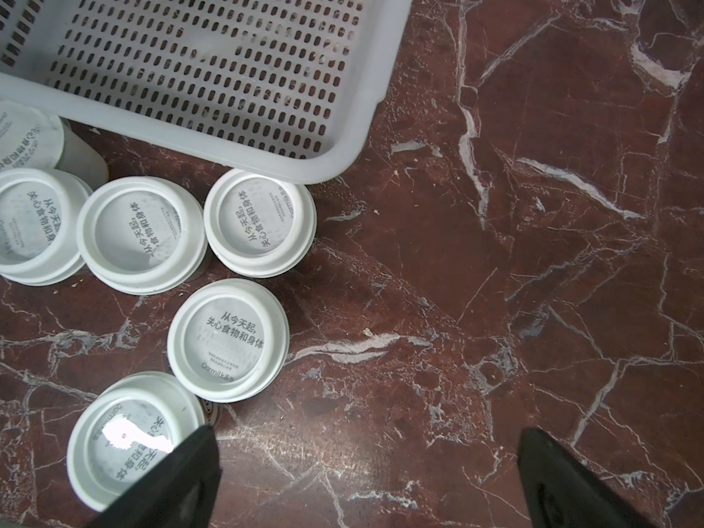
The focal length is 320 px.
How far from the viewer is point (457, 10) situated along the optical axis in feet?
1.041

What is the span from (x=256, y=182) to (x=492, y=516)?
305 mm

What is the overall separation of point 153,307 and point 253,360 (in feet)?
0.426

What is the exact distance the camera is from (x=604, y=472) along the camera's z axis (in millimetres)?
257

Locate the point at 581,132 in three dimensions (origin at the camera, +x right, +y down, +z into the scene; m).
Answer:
(0.226, -0.121, 0.300)

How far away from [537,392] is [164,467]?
286 millimetres

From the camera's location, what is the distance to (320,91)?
298mm

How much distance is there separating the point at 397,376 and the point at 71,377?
0.267 m

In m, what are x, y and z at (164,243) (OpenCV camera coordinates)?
(-0.124, -0.013, 0.217)

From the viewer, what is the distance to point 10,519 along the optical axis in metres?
0.256

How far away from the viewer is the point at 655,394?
10.46 inches

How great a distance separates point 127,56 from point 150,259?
209mm

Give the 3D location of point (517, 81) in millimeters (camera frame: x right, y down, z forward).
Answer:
(166, -169, 307)

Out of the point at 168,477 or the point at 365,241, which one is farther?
the point at 365,241

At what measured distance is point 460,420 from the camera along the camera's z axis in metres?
0.264

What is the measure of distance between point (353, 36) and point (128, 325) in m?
0.317

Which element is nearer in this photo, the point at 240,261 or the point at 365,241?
the point at 240,261

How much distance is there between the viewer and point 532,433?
9.0 centimetres

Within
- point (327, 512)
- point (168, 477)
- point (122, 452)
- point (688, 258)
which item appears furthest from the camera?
point (688, 258)

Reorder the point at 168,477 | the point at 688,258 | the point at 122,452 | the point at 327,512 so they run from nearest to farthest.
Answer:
the point at 168,477, the point at 122,452, the point at 327,512, the point at 688,258

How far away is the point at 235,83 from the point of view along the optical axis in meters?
0.298

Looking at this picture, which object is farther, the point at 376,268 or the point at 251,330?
the point at 376,268

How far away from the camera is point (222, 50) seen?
0.303 m
